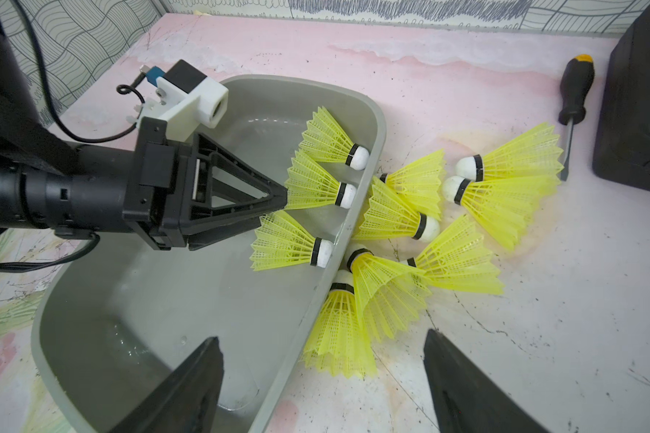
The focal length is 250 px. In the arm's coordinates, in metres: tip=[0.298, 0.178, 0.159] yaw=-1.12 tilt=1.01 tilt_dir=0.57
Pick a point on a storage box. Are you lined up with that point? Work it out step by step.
Storage box: pixel (156, 298)
Spot straight below the gripper: (344, 356)
Error right in the picture ≈ -0.215 m
Error up in the picture ≈ 0.052 m
Picture right, in the arm's axes = (cos(yaw), sin(yaw)) = (cos(-1.12), sin(-1.12)) = (0.436, -0.900)
Picture up, in the arm's axes = (-sin(yaw), cos(yaw)) = (0.900, 0.436)
Move = error right × picture right + error up × picture up = -0.215 × (0.436, -0.900) + 0.052 × (0.900, 0.436) = (-0.047, 0.216) m
Goal = tip + move = (0.298, 0.178) + (-0.047, 0.216) = (0.251, 0.394) m
Distance to move = √((-0.047)² + 0.216²) = 0.221 m
Lined up (within 0.02 m)? 0.221 ≥ 0.02, so no
